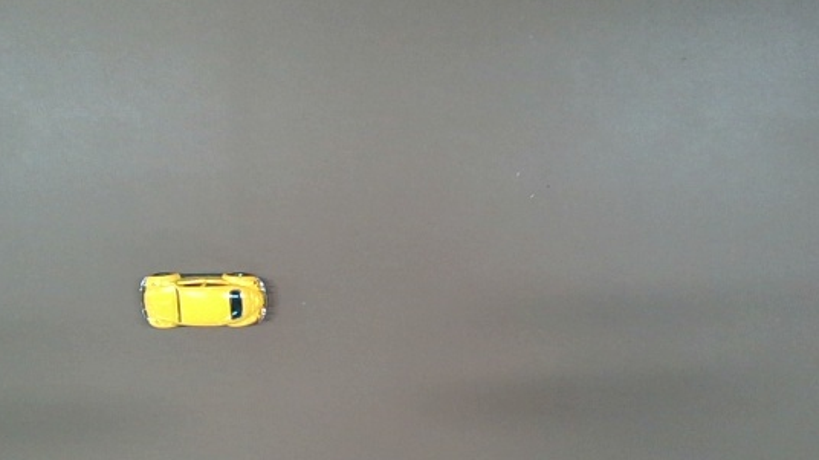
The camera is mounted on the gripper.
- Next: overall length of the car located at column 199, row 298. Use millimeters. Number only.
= 107
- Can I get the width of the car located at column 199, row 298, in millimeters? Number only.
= 45
